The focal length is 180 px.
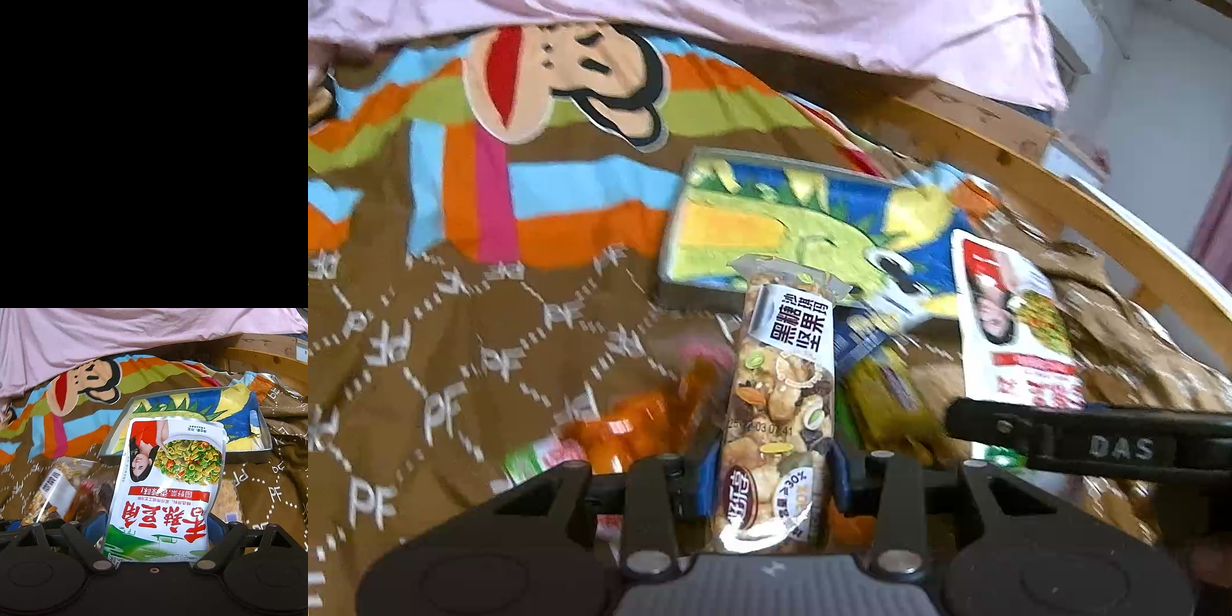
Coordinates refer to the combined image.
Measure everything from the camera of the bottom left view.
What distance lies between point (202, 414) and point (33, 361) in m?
0.846

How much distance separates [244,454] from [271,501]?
3.76 inches

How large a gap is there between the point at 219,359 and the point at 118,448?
0.640 m

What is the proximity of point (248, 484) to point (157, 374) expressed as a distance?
1.534ft

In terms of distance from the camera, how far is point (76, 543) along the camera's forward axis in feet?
0.219

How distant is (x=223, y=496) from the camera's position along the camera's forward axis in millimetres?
235

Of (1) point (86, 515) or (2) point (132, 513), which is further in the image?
(1) point (86, 515)

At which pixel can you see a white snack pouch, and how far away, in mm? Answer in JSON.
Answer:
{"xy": [169, 478], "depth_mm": 126}

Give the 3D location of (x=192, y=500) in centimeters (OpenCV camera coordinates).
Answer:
(2.6, 2.6, 11.8)

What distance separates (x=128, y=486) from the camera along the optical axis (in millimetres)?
131

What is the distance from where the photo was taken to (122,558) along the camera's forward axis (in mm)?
107

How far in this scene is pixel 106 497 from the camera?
0.292 meters

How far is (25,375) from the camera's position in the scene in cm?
63.8

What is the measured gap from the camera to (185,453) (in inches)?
5.14

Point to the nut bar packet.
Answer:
(55, 490)

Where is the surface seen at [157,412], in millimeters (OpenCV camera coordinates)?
(10, -142, 490)

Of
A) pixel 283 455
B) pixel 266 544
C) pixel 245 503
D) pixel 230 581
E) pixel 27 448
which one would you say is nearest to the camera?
pixel 230 581

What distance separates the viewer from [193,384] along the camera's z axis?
1.623 feet

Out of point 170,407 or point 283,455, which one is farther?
point 170,407
